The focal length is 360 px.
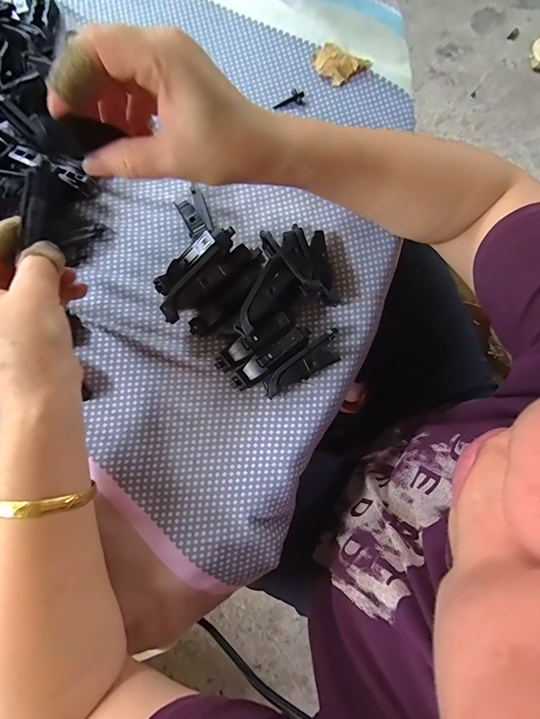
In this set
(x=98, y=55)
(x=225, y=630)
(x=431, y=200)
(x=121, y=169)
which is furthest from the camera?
(x=225, y=630)

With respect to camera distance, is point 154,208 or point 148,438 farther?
point 154,208

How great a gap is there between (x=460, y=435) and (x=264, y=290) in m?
0.193

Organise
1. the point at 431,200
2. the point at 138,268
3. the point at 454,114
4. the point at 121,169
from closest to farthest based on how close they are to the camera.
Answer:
the point at 121,169 → the point at 431,200 → the point at 138,268 → the point at 454,114

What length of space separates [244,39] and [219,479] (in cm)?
40.3

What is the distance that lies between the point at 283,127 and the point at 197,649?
122.9 centimetres

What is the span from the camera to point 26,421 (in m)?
0.191

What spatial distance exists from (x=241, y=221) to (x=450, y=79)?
1565 millimetres

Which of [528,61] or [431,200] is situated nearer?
[431,200]

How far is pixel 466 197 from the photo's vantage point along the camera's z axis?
0.260 meters

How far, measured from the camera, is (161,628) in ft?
0.862

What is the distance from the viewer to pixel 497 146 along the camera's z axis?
4.201ft

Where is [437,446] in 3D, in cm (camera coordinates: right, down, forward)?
(14.0, 7.2, 29.6)

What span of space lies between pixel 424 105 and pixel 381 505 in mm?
1486

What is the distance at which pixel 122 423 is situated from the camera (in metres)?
0.274

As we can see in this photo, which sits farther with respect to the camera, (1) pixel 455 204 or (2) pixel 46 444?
(1) pixel 455 204

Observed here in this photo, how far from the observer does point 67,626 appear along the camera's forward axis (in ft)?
0.663

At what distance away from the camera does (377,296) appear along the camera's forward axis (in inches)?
11.80

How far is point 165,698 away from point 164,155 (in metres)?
0.323

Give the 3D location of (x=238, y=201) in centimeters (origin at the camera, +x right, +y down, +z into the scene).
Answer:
(-2.7, -13.6, 30.6)

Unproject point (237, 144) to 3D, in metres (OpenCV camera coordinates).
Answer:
(-0.018, -0.120, 0.197)

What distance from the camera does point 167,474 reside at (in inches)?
10.42

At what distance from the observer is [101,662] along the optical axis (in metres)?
0.214
